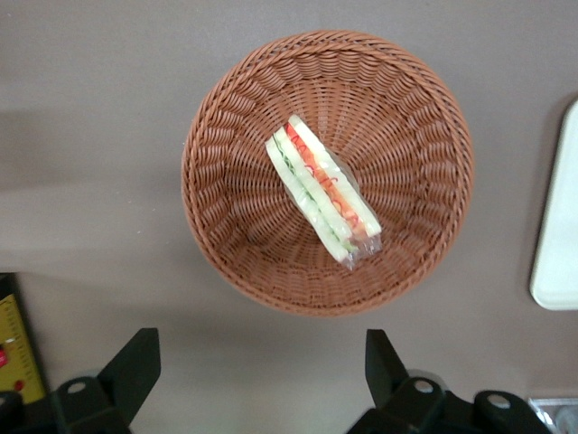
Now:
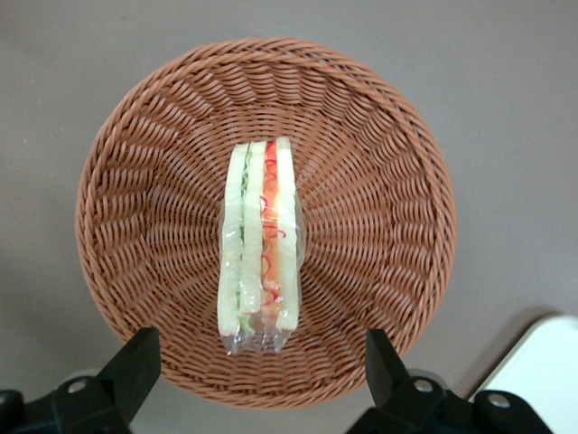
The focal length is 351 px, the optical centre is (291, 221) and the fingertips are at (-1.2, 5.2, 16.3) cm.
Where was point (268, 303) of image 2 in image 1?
[355, 226]
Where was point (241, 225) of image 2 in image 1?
[306, 191]
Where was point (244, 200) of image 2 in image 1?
[296, 175]
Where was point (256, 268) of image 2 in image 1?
[333, 211]
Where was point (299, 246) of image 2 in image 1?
[350, 179]
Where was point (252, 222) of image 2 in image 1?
[311, 185]
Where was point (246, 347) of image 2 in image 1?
[358, 258]
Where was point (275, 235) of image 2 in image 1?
[330, 183]
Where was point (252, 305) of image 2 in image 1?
[346, 233]
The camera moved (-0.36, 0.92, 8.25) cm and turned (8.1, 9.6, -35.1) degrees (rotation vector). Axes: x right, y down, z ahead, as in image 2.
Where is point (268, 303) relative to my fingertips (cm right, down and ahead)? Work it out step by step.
Same point in image 1: (355, 226)
Lens distortion: small
Without the rotation = (355, 226) rotated by (-8.1, -9.6, 35.1) degrees = (270, 291)
Disparity in y = 291 - 303 = -12 px
Pixels from centre = 291 - 221 = 70 px
Depth = (focal length * move down - pixels from centre * move ahead) / disparity = (351 * 0.92 - 70 * 8.25) / (-12) = (322.92 - 577.5) / (-12) = -254.58 / (-12) = 21.2 cm
Right of the camera = (x - centre x) * depth / focal length = (268 - 291) * 21.2 / 351 = -1.4 cm
Down from the camera = (y - centre y) * depth / focal length = (303 - 221) * 21.2 / 351 = 5.0 cm
From the fingertips = (right, down, depth) - fingertips = (-1.4, 5.0, 21.2) - (-1.2, 5.2, 16.3) = (-0.2, -0.2, 4.9) cm
Between the fingers? no
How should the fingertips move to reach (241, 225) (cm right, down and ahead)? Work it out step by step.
Same point in image 1: (306, 191)
Lens distortion: small
Without the rotation = (306, 191) rotated by (-8.1, -9.6, 35.1) degrees = (250, 234)
Disparity in x = 250 - 241 = 9 px, too small to triangulate
Depth by eye ~ 23.1 cm
Right of the camera = (x - centre x) * depth / focal length = (241 - 291) * 23.1 / 351 = -3.3 cm
Down from the camera = (y - centre y) * depth / focal length = (225 - 221) * 23.1 / 351 = 0.3 cm
From the fingertips = (right, down, depth) - fingertips = (-3.3, 0.3, 23.1) - (-1.2, 5.2, 16.3) = (-2.1, -4.9, 6.8) cm
Between the fingers? no
